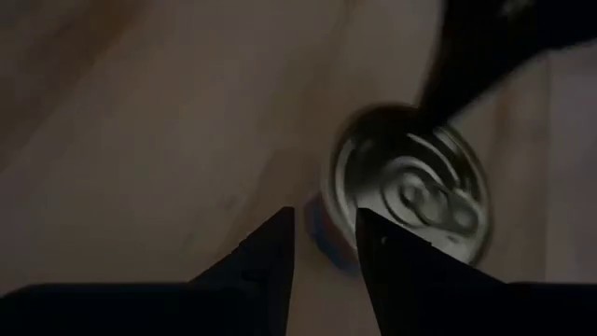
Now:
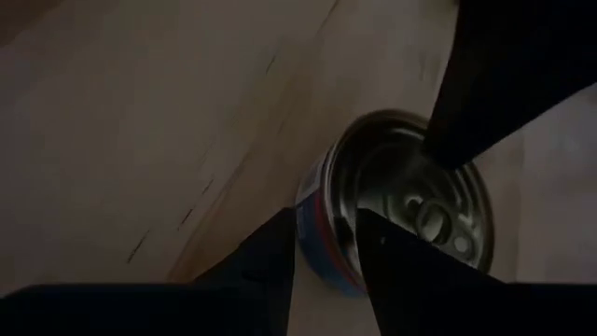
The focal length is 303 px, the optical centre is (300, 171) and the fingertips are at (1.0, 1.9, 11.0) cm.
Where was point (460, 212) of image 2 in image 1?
[458, 187]
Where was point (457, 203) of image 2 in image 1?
[454, 180]
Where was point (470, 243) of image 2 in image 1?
[471, 215]
